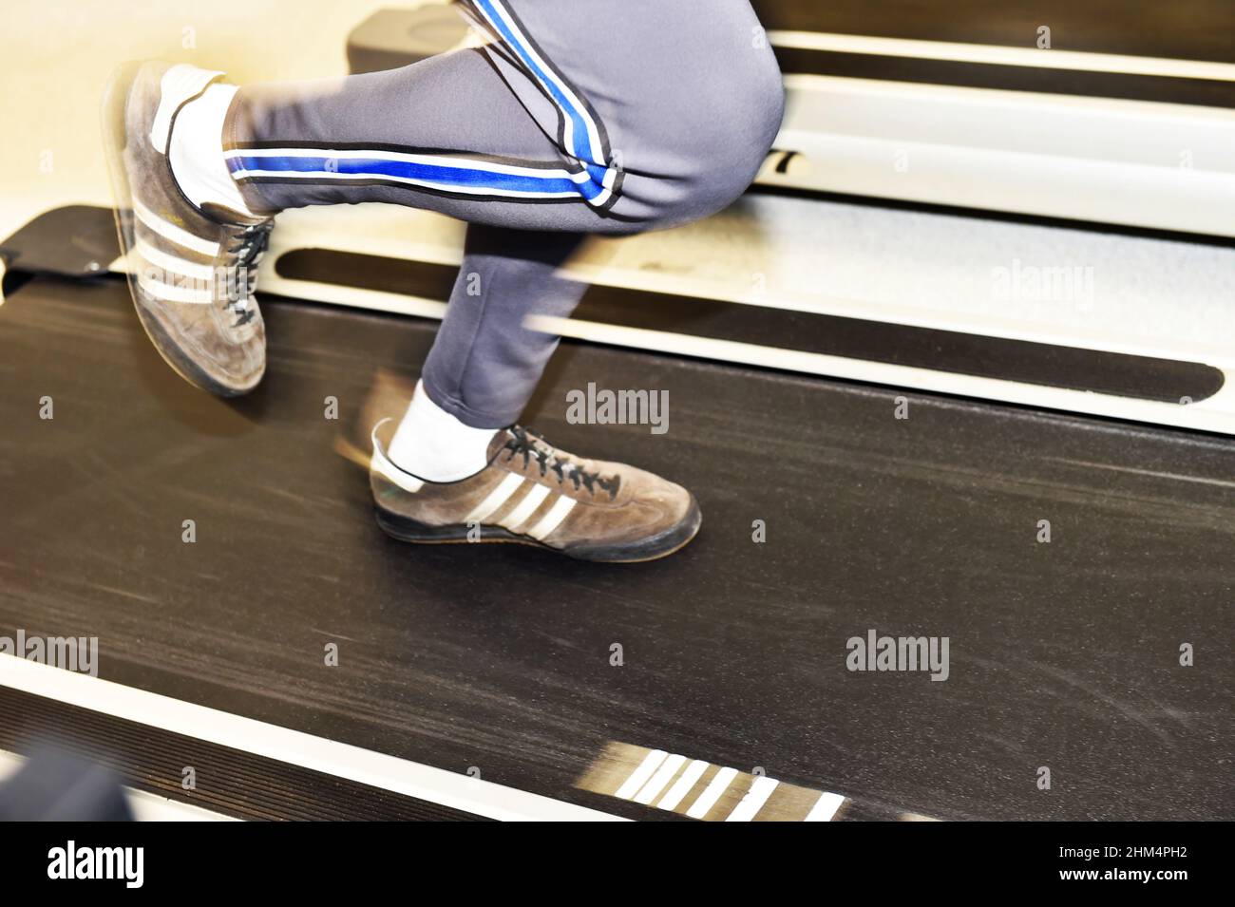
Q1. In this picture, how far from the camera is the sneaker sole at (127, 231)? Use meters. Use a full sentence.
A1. The z-distance from the camera to the sneaker sole at (127, 231) is 1.455 meters.

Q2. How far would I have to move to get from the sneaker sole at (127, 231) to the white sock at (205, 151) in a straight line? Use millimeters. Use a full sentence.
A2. Between the sneaker sole at (127, 231) and the white sock at (205, 151), the distance is 147 millimeters.

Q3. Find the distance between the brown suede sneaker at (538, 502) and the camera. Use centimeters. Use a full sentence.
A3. From where the picture was taken, the brown suede sneaker at (538, 502) is about 157.4 centimeters away.

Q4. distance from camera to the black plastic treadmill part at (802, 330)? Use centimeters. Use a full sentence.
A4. In this image, the depth of the black plastic treadmill part at (802, 330) is roughly 184.2 centimeters.

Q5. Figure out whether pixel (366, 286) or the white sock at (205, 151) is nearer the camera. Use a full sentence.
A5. Between the white sock at (205, 151) and pixel (366, 286), the one that comes first in depth is the white sock at (205, 151).

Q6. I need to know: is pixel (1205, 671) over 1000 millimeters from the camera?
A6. yep

